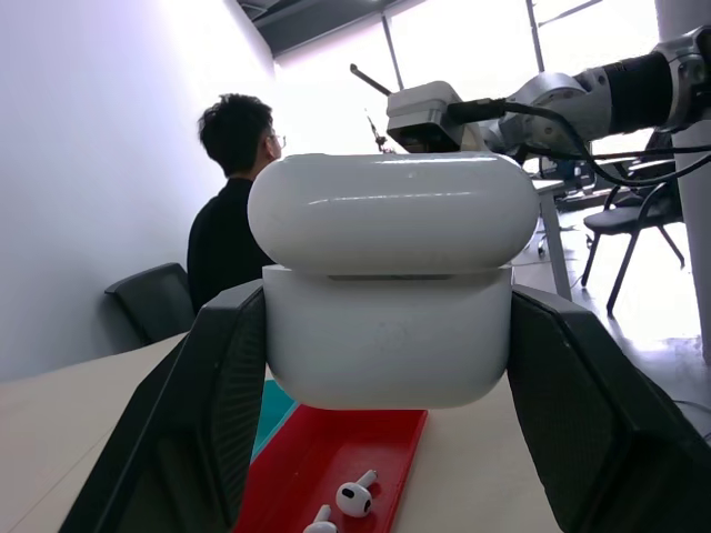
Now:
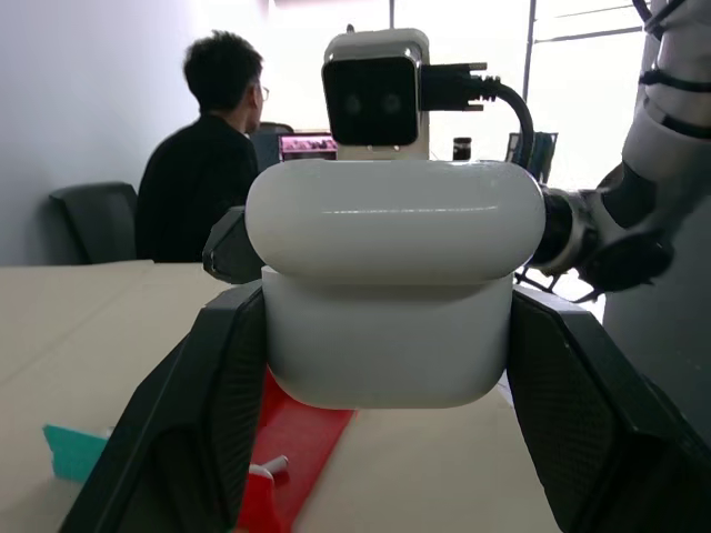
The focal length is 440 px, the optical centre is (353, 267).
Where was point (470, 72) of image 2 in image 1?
moved
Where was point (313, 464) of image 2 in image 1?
[386, 504]
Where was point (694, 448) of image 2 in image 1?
on the gripper
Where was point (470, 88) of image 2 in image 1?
moved
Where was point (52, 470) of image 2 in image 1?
out of view
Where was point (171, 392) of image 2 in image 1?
on the gripper
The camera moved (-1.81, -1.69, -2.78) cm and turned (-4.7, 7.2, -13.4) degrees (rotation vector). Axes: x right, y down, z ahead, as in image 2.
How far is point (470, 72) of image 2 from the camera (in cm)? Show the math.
Match in image 1: it moved, so can't triangulate
Estimated depth ≈ 17.5 cm
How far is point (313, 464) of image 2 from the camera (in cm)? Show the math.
Match in image 1: (386, 504)
Lens distortion: small
Without the rotation = (386, 504) rotated by (4.7, -7.2, 13.4) degrees = (281, 456)
Shift in x = 281 − 313 = -32 px
Pixels from centre = 281 − 353 = -72 px
Depth = (focal length × move right − pixels from centre × move ahead) ÷ shift = (440 × (-1.81) − (-72) × (-2.78)) ÷ (-32) = (-796.4 − 200.16) ÷ (-32) = -996.56 ÷ (-32) = 31.1 cm
